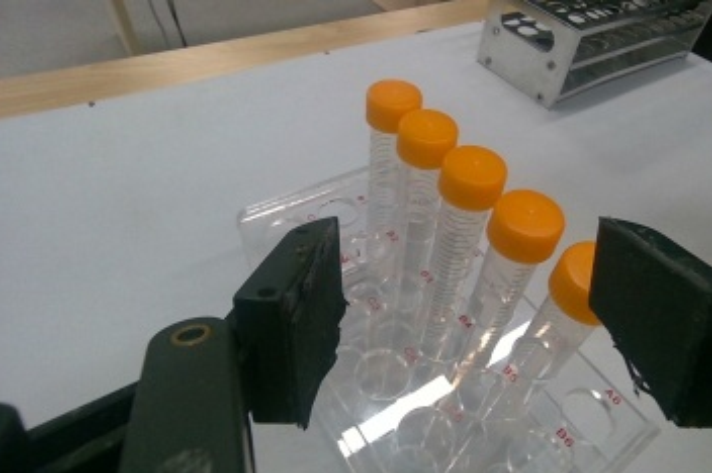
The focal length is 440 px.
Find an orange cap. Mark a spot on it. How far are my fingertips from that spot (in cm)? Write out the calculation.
Where the fingertips would meet: at (462, 267), depth: about 11.2 cm
Orange cap: at (528, 219), depth: about 12.4 cm
Forward = object depth - fingertip depth = 12.4 - 11.2 = 1.2 cm
Right of the fingertips: about 2.0 cm
Down from the fingertips: about -1.3 cm
Distance = sqrt(forward^2 + right^2 + down^2) = sqrt(1.2^2 + 2.0^2 + (-1.3)^2) = 2.7 cm
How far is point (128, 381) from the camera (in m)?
0.199
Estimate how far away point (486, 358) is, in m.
0.152
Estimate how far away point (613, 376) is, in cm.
22.7
